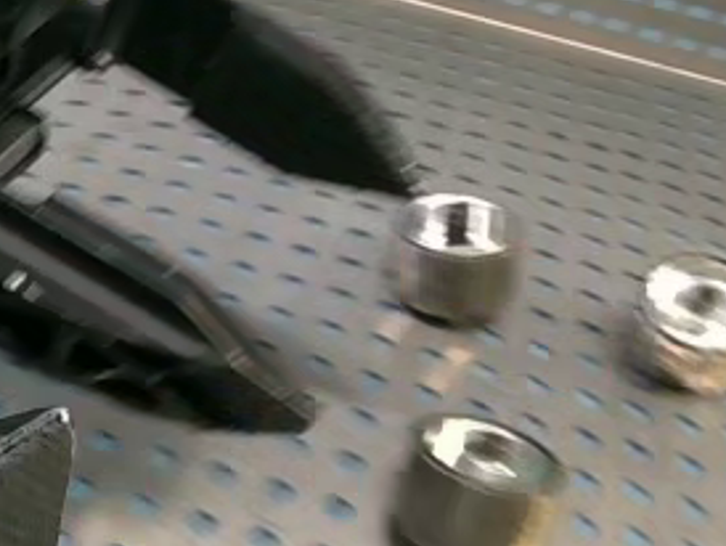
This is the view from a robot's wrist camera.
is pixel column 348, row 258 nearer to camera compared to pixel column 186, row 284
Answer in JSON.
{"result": false}
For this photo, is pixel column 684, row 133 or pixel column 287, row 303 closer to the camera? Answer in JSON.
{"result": "pixel column 287, row 303"}
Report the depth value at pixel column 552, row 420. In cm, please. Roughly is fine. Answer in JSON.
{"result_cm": 28}
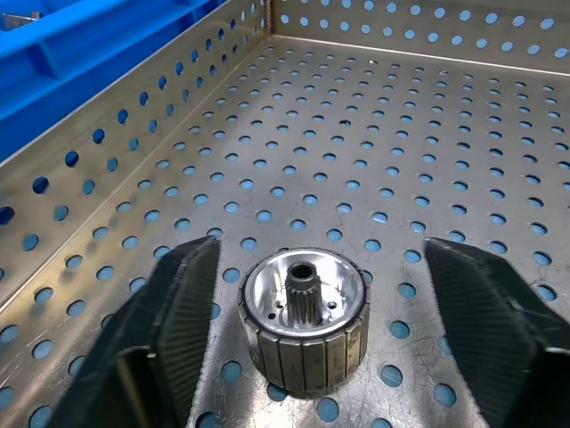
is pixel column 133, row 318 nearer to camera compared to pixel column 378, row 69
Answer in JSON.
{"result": true}
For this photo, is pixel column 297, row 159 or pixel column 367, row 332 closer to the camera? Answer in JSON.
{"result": "pixel column 367, row 332"}
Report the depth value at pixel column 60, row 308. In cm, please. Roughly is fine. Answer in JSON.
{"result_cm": 13}
